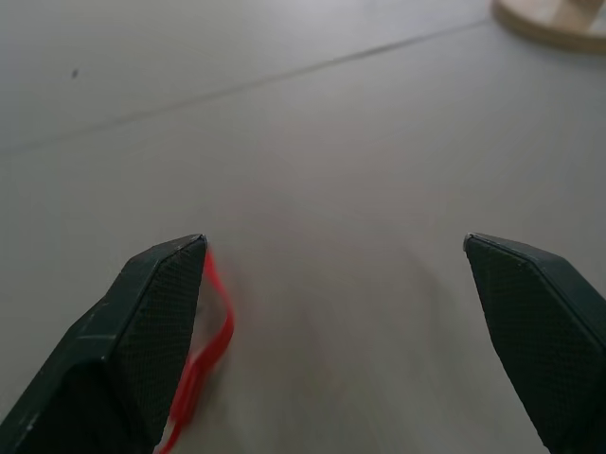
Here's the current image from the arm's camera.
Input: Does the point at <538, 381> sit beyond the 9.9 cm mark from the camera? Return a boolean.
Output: False
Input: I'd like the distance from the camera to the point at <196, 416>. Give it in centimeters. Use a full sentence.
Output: From the look of it, the point at <196, 416> is 11.9 cm from the camera.
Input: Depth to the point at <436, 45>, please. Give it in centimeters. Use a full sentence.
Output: The point at <436, 45> is at a depth of 26.5 cm.
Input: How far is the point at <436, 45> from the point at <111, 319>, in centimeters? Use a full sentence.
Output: As the crow flies, the point at <436, 45> to the point at <111, 319> is 28.1 cm.
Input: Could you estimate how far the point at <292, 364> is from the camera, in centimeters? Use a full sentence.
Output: The camera sees the point at <292, 364> at a depth of 12.8 cm.
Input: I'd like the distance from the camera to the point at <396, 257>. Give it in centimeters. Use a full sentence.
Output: Seen from the camera, the point at <396, 257> lies at a depth of 15.1 cm.
